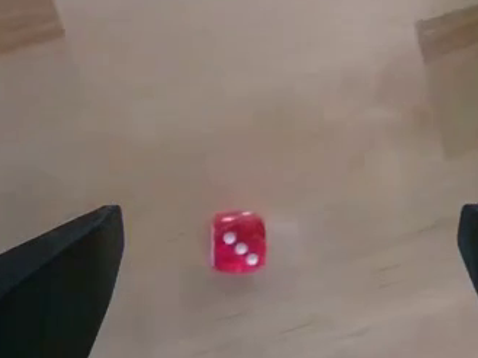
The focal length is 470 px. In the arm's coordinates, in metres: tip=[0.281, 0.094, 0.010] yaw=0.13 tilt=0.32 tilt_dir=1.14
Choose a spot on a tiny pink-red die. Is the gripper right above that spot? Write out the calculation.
Tiny pink-red die: pixel (237, 242)
Spot straight below the gripper: (274, 200)
Offset right in the picture ≈ -0.011 m
Offset up in the picture ≈ -0.009 m
Picture right, in the arm's axes = (cos(yaw), sin(yaw)) = (cos(0.13), sin(0.13)) = (0.992, 0.130)
Picture up, in the arm's axes = (-sin(yaw), cos(yaw)) = (-0.130, 0.992)
Move = offset right × picture right + offset up × picture up = -0.011 × (0.992, 0.130) + (-0.009) × (-0.130, 0.992) = (-0.010, -0.010) m
Goal = tip + move = (0.281, 0.094) + (-0.010, -0.010) = (0.271, 0.084) m
Length of the move = √((-0.010)² + (-0.010)²) = 0.014 m
Lined up (within 0.02 m)? 0.014 < 0.02, so yes
